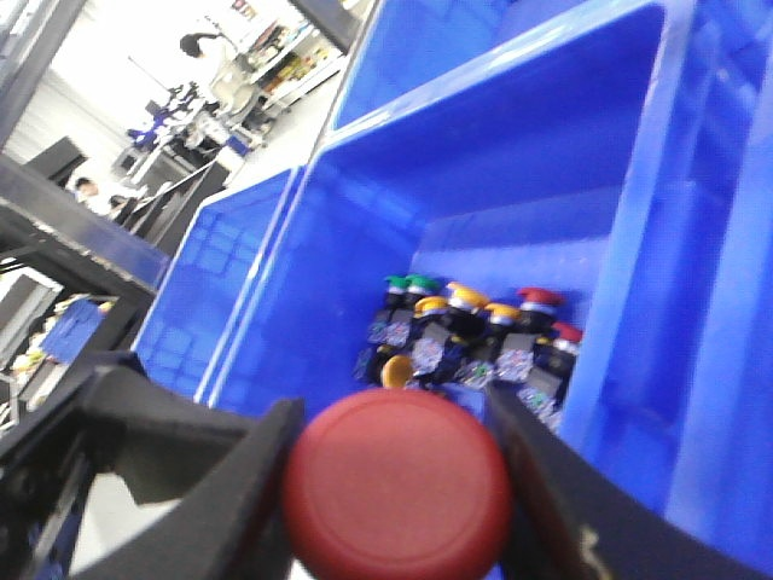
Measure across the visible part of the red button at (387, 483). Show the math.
Physical span ≈ 3.5 cm
Edge pixels: (283, 483), (509, 483)
Span in the image = 509 - 283 = 226 px
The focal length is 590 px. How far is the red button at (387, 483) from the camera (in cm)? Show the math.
Distance = focal length * physical span / span in the image = 590 * 3.5 / 226 = 9.1 cm
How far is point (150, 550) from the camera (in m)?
0.07
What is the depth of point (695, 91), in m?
0.28
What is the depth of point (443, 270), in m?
0.64
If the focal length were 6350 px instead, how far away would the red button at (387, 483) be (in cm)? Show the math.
Distance = focal length * physical span / span in the image = 6350 * 3.5 / 226 = 98.3 cm
